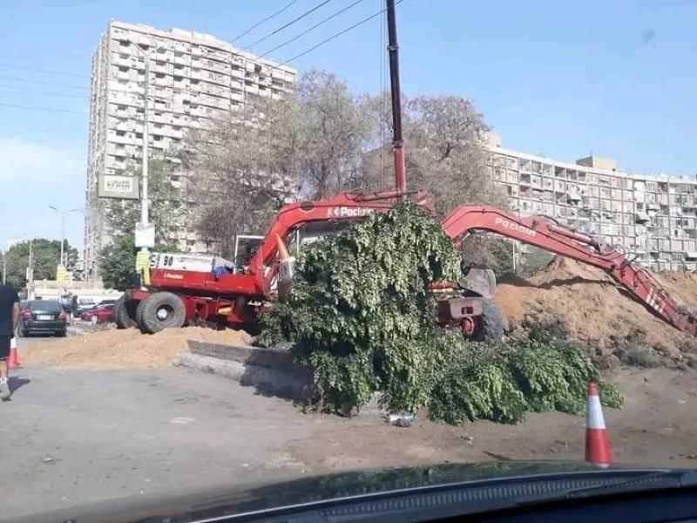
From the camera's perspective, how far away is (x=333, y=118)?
33.5m

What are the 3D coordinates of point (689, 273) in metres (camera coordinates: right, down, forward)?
(12.04, 0.42, 27.06)

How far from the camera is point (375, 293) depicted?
34.1 ft

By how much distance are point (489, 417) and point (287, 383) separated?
11.3ft

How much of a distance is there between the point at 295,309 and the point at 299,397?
1587 mm

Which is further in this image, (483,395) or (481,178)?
(481,178)

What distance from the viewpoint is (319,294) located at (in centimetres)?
1066

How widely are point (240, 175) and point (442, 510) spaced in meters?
32.9

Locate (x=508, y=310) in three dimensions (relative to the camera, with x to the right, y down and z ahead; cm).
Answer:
(414, 127, 1984)

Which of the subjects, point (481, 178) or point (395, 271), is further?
point (481, 178)

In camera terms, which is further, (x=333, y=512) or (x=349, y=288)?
(x=349, y=288)

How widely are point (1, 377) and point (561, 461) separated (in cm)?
1053

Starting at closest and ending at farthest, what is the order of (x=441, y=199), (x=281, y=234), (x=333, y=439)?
(x=333, y=439), (x=281, y=234), (x=441, y=199)

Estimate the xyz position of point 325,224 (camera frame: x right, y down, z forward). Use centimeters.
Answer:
(-56, -90, 1862)

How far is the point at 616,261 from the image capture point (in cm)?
2005

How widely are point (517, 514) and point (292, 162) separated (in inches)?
1268

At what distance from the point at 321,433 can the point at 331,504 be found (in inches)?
284

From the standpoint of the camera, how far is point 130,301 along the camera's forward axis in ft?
72.1

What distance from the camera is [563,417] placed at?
34.7ft

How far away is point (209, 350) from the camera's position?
16.0 m

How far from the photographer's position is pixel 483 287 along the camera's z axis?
63.4 feet

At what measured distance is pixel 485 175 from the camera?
34656 mm

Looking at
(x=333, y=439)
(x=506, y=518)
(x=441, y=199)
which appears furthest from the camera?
(x=441, y=199)
